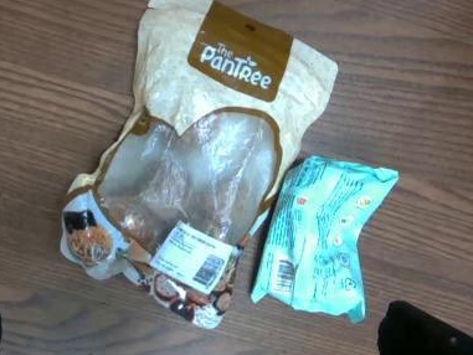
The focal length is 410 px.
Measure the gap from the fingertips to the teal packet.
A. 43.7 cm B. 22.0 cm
B. 22.0 cm

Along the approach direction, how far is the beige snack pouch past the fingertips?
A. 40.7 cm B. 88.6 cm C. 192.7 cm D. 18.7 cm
D. 18.7 cm

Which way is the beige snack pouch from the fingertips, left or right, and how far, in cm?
right by 1.7 cm

